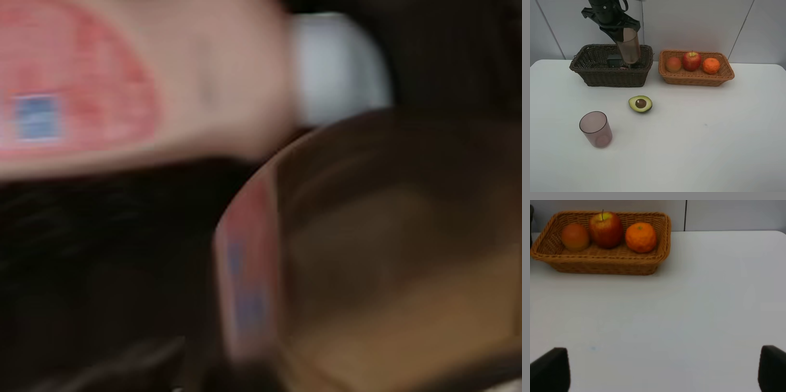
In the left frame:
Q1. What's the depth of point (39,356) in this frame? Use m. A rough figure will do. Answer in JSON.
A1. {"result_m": 0.26}

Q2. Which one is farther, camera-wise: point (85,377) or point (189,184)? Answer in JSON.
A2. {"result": "point (189,184)"}

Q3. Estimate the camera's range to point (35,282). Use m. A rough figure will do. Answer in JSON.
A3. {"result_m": 0.31}

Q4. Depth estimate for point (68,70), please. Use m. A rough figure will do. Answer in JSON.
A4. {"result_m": 0.27}

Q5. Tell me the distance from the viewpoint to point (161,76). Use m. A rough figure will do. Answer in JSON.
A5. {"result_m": 0.27}

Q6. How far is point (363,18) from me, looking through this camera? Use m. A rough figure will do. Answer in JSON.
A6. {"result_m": 0.28}

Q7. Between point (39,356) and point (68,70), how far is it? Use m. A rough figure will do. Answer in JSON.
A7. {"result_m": 0.07}

